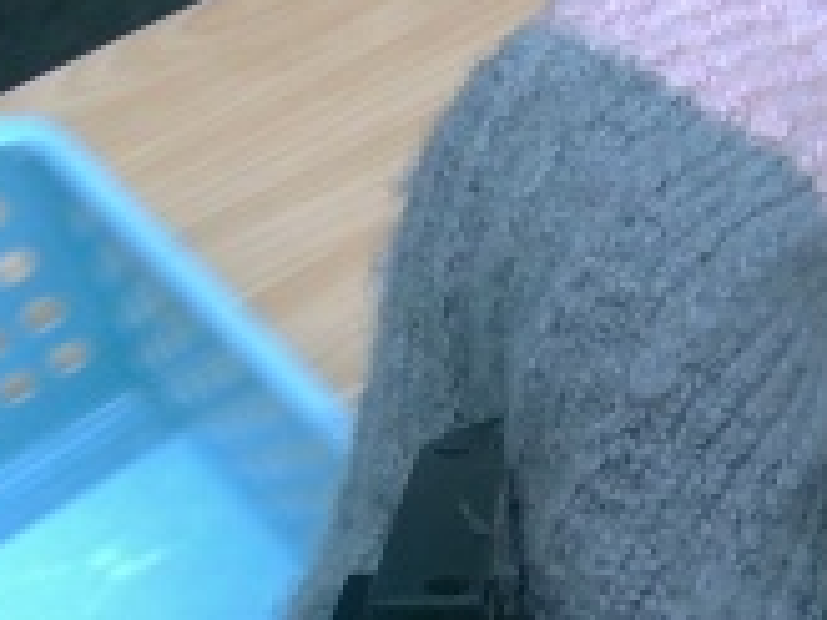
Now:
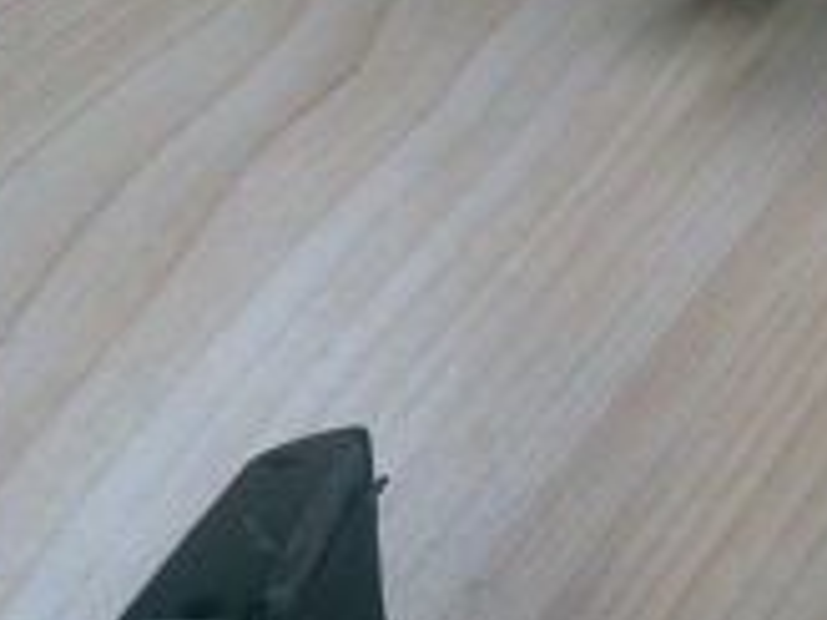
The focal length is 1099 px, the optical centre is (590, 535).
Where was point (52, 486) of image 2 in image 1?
out of view
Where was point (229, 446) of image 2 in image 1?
out of view
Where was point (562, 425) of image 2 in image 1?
out of view
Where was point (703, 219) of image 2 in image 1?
out of view
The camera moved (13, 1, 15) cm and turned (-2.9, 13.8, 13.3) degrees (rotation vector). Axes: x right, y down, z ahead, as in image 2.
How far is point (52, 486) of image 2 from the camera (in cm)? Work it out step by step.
Match in image 1: out of view, so can't triangulate
Estimated depth ~ 13.5 cm
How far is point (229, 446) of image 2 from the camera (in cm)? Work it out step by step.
Match in image 1: out of view, so can't triangulate
Estimated depth ~ 14.0 cm
